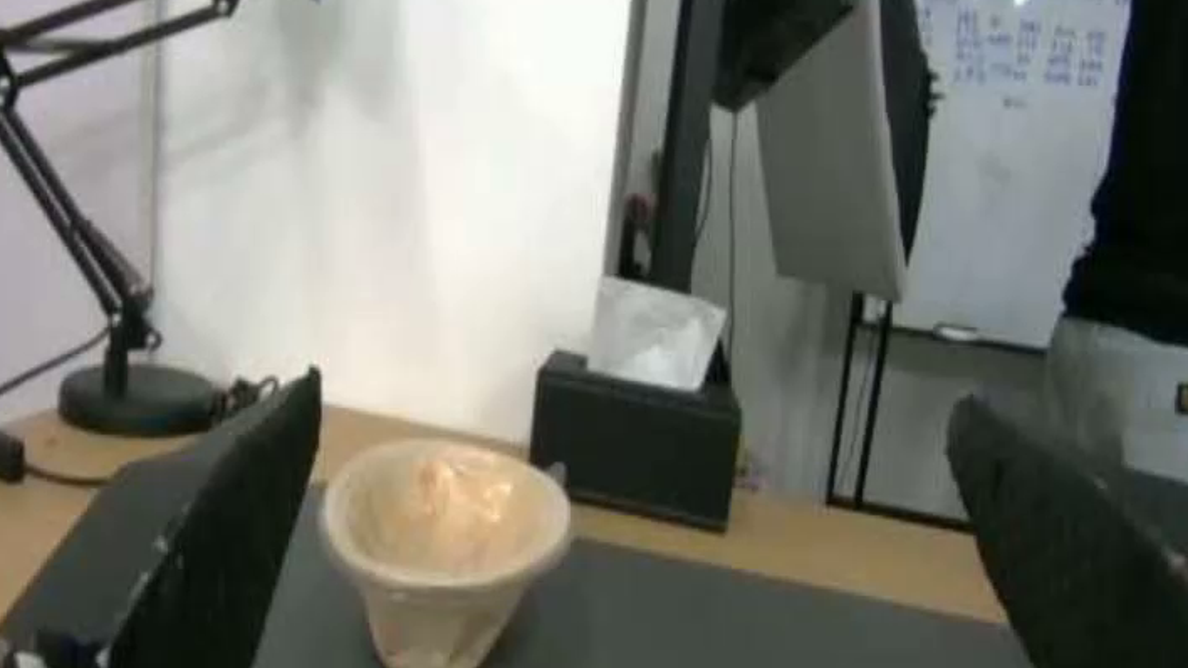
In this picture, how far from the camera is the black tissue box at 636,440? 77.3 centimetres.
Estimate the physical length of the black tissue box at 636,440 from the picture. 19.4 centimetres.
